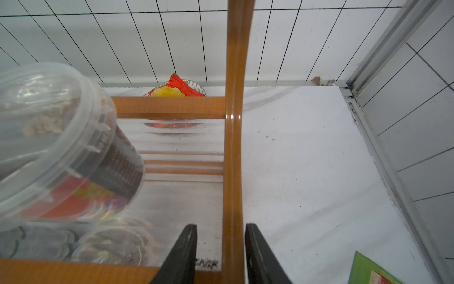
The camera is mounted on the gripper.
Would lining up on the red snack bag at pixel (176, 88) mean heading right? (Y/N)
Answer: N
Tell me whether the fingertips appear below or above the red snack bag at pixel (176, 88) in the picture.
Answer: below
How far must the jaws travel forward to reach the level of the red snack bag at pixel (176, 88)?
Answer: 25.6 cm
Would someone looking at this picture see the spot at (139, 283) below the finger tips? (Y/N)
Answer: Y
